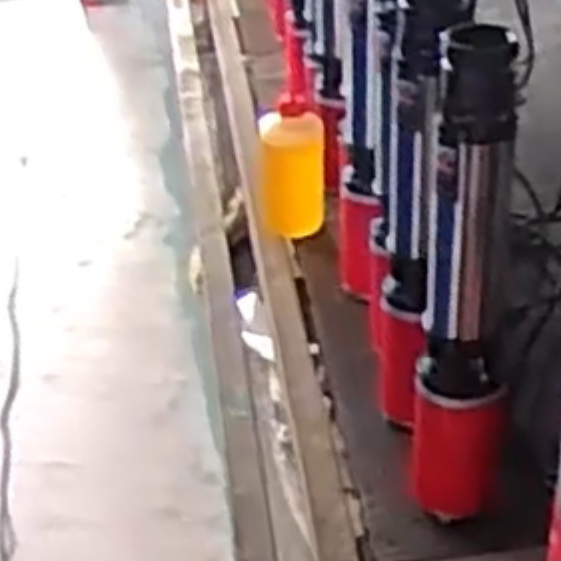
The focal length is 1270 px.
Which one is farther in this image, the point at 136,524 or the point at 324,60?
the point at 136,524

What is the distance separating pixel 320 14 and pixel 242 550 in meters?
0.70

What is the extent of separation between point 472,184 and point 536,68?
925 mm

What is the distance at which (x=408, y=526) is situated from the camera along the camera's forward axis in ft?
3.74

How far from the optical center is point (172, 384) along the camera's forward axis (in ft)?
8.47

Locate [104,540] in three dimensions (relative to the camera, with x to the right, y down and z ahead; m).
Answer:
(-0.311, 0.462, 2.295)

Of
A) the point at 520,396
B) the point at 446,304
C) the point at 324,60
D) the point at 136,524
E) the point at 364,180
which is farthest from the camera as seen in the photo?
the point at 136,524

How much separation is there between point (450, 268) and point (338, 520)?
283 millimetres

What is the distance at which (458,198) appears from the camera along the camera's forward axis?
965mm

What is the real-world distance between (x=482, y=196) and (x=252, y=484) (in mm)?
397

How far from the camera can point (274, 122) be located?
4.925ft

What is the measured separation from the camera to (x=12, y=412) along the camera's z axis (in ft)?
8.29

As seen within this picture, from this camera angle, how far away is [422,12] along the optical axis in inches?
41.03

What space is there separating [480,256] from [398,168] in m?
0.20

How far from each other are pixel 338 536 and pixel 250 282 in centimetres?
111.1

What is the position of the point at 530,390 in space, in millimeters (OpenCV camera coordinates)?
(229, 101, 1153)

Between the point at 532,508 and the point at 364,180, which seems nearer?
the point at 532,508

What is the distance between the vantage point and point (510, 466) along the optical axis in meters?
1.13

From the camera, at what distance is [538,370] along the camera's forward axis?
3.786 feet

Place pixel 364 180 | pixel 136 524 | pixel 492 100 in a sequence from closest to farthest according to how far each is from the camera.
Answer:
pixel 492 100
pixel 364 180
pixel 136 524

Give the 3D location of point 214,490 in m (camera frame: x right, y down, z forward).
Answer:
(-0.116, 0.371, 2.265)

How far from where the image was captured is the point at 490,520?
110.2cm
